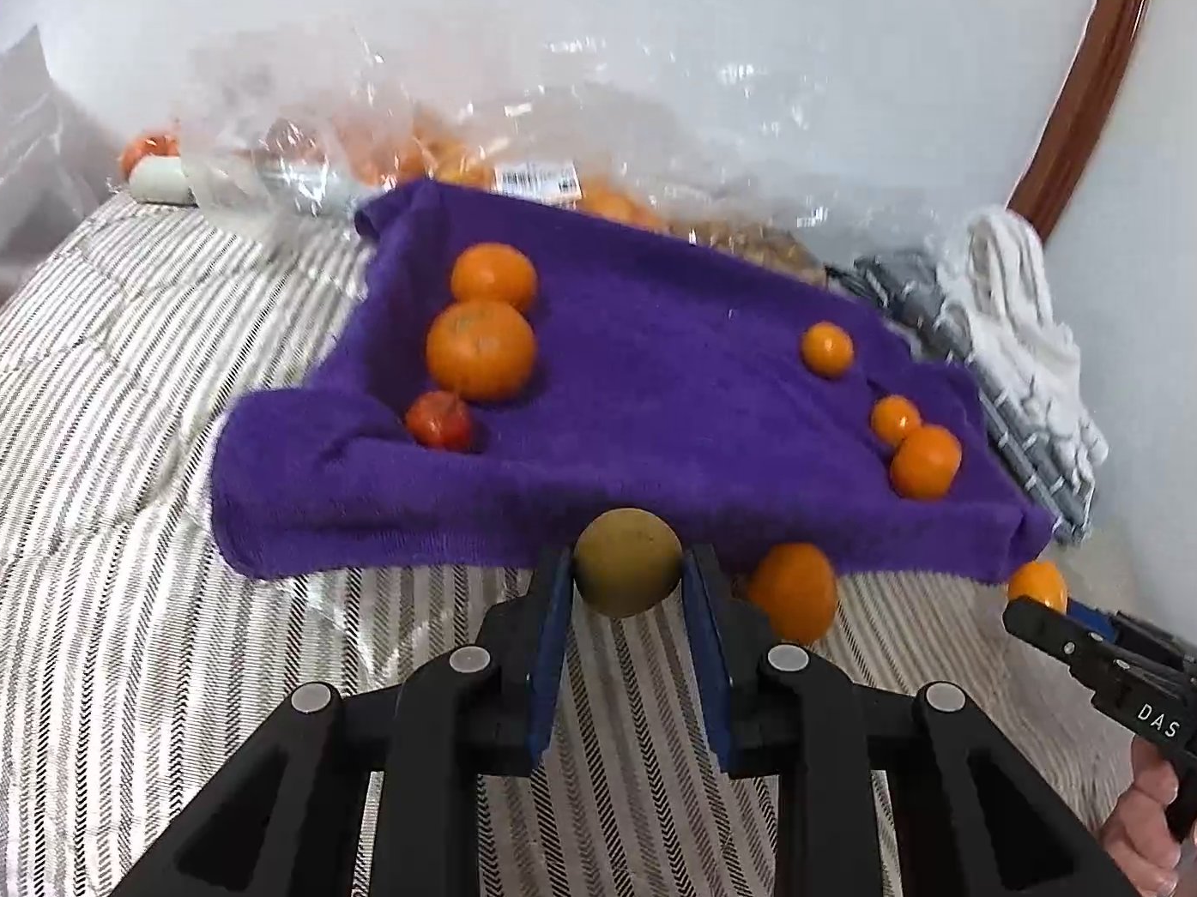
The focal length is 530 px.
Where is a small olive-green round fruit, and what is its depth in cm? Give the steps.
Position in the image: (626, 555)
Edges: (600, 516), (653, 605)
Apparent span = √((653 - 600)² + (605 - 516)²) = 104 px
Actual span ≈ 2.5 cm
Depth = focal length · actual span / apparent span = 530 · 2.5 / 104 = 12.7 cm
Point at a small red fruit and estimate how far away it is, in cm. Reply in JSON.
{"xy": [436, 419], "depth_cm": 15.7}
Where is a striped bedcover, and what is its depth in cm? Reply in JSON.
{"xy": [613, 833], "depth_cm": 10.4}
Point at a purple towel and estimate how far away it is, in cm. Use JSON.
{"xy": [669, 396], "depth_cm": 24.3}
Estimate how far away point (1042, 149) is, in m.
0.487
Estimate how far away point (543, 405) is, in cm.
20.7
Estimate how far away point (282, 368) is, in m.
0.174
